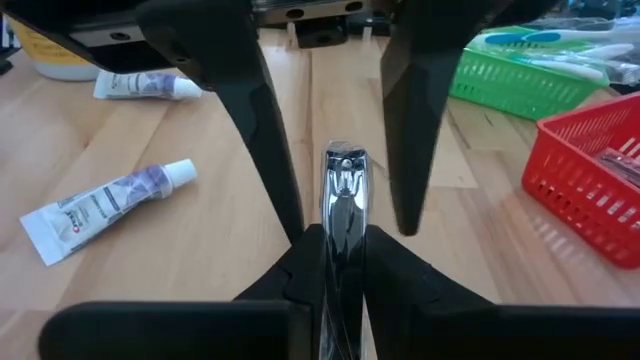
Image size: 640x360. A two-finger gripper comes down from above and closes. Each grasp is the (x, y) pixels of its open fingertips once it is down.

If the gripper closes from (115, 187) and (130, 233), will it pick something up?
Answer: Yes

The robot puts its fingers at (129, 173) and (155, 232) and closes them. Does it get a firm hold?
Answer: Yes

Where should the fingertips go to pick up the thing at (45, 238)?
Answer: [[115, 177], [134, 244]]

